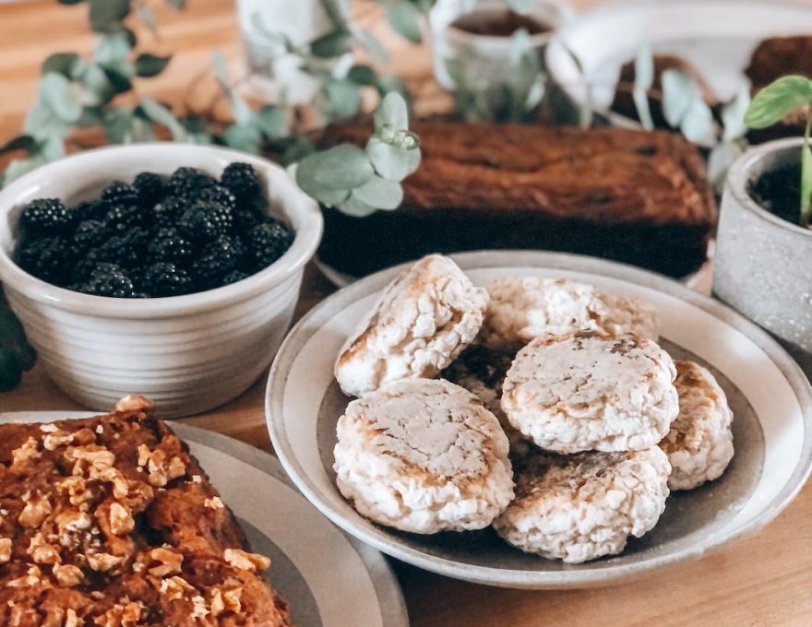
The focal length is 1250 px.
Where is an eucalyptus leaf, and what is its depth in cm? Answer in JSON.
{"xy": [334, 170], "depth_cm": 57.5}
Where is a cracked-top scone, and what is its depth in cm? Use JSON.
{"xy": [423, 457], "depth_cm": 46.1}
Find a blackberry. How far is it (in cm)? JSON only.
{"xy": [109, 282], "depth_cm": 51.6}
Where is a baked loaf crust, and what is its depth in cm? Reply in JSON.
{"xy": [534, 196], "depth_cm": 61.3}
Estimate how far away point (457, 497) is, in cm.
45.1
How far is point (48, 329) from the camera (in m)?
0.526
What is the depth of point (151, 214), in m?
0.561
